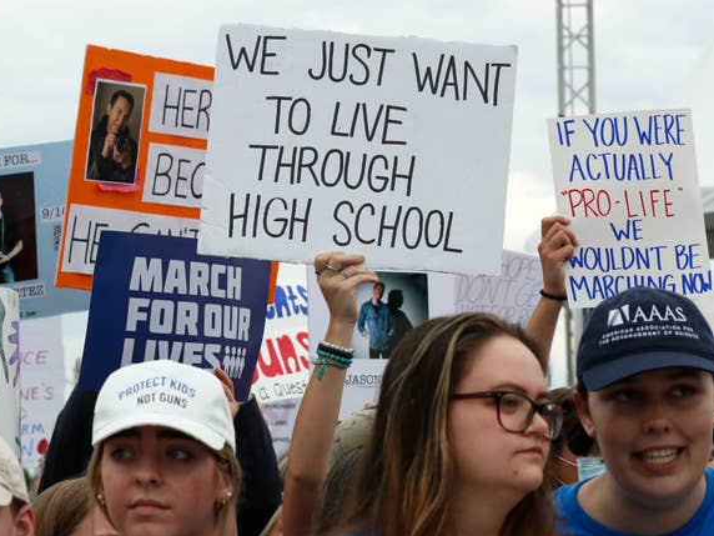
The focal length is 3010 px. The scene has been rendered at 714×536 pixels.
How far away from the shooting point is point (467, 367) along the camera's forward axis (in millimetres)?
6255

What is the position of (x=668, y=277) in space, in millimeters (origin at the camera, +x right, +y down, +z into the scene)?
(1126, 36, 10889)

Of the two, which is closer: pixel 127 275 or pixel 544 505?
pixel 544 505

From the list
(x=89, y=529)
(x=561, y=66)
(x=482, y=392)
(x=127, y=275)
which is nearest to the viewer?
(x=482, y=392)

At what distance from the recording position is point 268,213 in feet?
32.3

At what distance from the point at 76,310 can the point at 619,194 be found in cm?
327

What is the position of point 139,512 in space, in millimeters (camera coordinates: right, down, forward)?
(-479, 538, 6610)

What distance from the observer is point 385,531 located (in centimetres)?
611

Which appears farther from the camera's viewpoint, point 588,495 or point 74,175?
point 74,175

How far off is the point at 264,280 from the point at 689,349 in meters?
4.23

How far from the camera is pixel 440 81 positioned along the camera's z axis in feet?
34.3

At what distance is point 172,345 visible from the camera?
10.3 meters

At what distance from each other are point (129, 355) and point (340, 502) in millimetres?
3046

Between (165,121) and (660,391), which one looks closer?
(660,391)

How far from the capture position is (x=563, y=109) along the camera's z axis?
120ft

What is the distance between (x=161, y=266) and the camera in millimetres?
10411

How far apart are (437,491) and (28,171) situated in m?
7.90

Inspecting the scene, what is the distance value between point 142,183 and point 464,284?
6771 millimetres

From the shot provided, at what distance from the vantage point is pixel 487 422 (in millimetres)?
6142

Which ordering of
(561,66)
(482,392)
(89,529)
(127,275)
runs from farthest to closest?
(561,66) → (127,275) → (89,529) → (482,392)

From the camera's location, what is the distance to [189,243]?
10.6 metres

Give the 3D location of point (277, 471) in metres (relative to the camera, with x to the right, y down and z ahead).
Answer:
(-0.26, 0.67, 9.85)

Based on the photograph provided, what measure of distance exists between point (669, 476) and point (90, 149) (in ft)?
17.2
